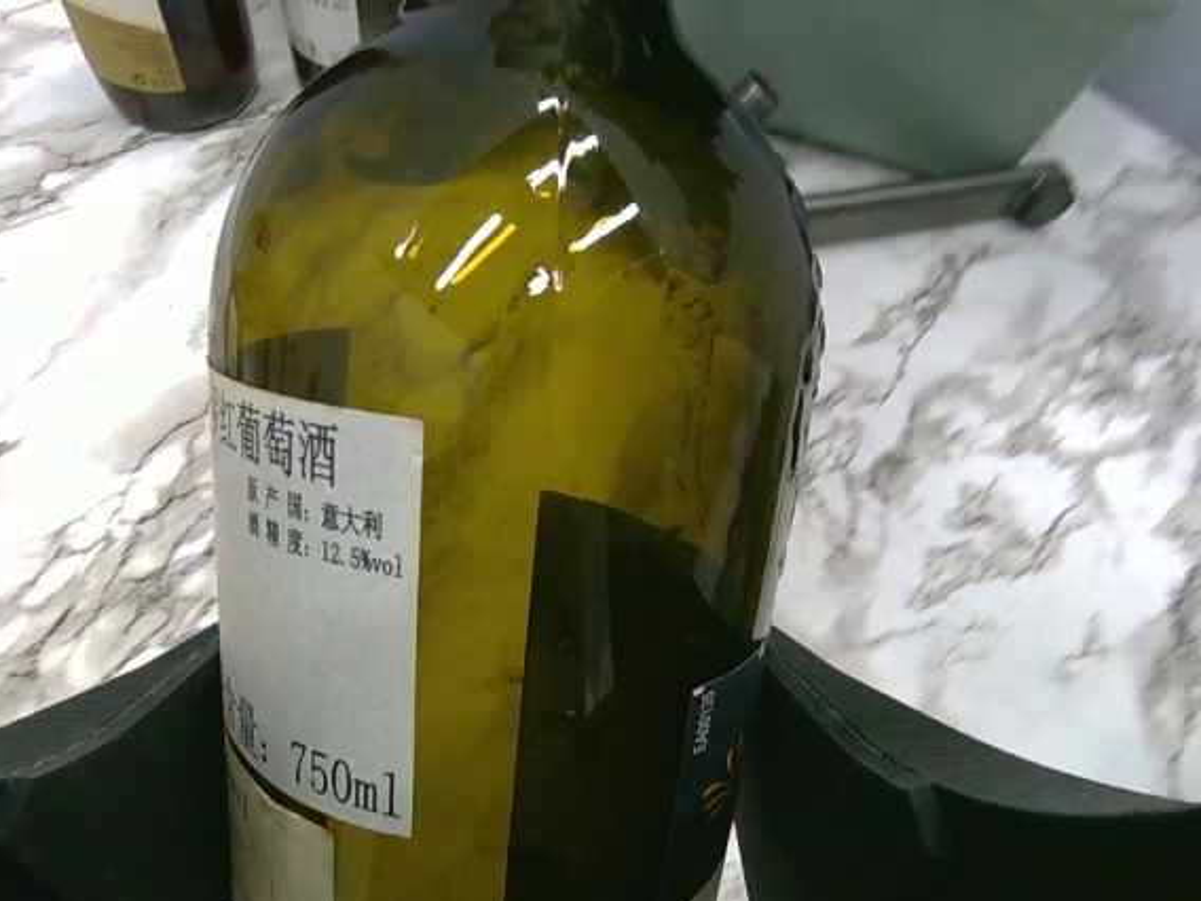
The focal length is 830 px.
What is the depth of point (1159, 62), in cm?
45.7
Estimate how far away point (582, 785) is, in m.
0.087
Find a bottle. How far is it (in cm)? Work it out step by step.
Pixel: (174, 62)
Opposite edges: (91, 66), (254, 66)
Span in pixels = 254 - 91 = 163 px
Actual span ≈ 7.0 cm
Distance = focal length × actual span / span in pixels = 830 × 7.0 / 163 = 35.6 cm
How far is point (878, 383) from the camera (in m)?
0.354
